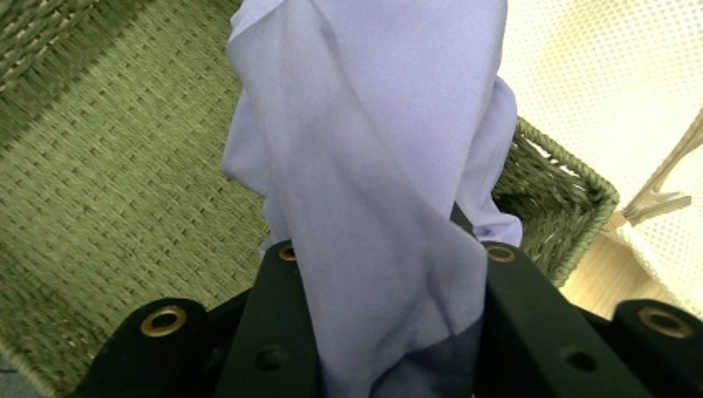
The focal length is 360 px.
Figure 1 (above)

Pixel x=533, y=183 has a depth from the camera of 7.8 inches.
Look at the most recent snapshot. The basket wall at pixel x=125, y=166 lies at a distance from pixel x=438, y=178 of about 11.0 inches.
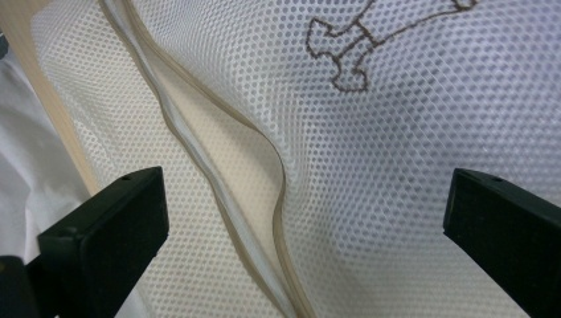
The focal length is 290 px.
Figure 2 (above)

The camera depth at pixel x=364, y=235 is 5.8 inches.
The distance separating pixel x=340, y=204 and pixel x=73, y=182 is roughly 7.6 inches.
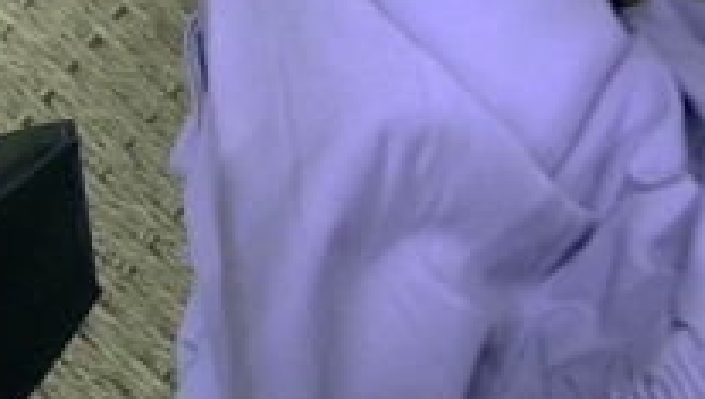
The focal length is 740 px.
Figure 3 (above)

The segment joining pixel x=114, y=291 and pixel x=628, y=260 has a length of 5.8 inches.
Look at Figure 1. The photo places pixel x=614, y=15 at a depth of 9.3 inches.
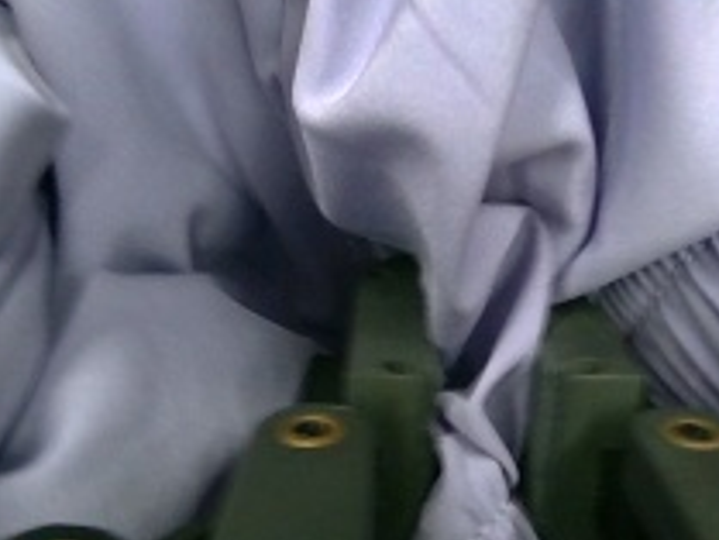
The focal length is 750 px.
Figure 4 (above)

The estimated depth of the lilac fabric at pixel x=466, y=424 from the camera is 3.0 inches.
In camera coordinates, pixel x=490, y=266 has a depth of 3.2 inches.
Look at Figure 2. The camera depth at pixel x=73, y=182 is 8.3 inches.
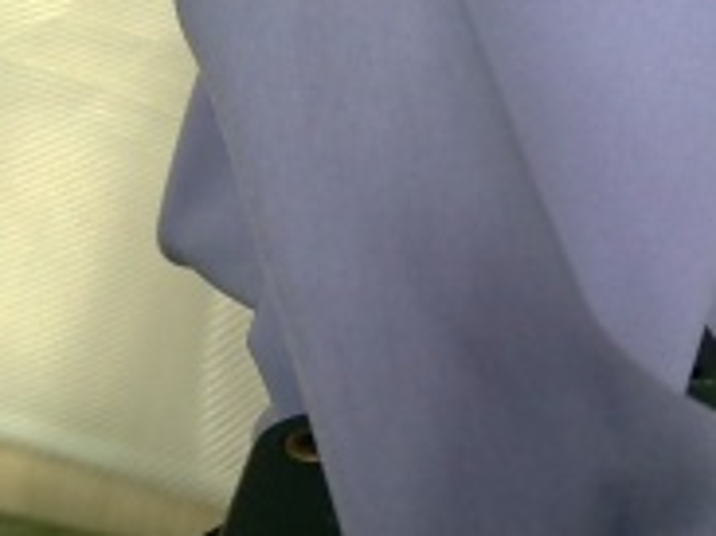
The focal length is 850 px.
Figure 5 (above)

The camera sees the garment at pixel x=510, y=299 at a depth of 2.6 inches.
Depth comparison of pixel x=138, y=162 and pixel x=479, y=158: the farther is pixel x=138, y=162.
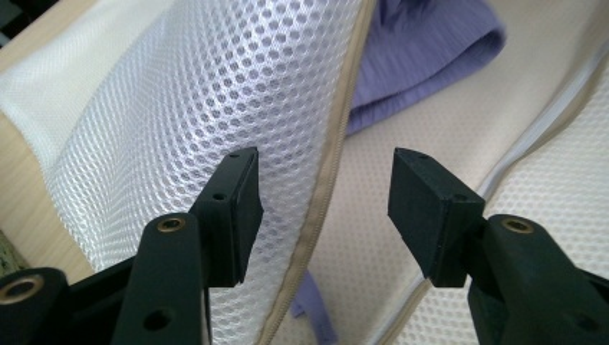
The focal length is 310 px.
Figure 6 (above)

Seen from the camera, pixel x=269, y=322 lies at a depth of 4.6 inches.
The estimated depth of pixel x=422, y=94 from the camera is 8.0 inches.
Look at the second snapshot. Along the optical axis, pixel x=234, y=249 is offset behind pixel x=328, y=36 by 1.0 inches.
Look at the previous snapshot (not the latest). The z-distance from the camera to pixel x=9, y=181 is 16.5 inches.
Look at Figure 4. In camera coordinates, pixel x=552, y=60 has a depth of 3.1 inches.
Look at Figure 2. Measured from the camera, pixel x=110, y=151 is 8.1 inches away.
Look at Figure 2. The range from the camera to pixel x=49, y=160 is 8.5 inches.
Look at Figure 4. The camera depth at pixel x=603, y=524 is 2.9 inches.
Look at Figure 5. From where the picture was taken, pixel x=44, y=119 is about 16.7 inches away.
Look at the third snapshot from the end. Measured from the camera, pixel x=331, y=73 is 2.9 inches away.
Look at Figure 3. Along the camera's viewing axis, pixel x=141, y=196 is 8.4 inches out.
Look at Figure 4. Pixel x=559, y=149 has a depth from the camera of 3.1 inches.
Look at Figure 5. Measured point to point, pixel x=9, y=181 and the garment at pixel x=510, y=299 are 15.5 inches apart.
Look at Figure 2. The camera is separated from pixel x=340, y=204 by 6.1 inches.
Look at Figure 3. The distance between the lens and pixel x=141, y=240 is 8.4 inches.
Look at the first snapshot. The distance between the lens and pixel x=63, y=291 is 10.3 inches.
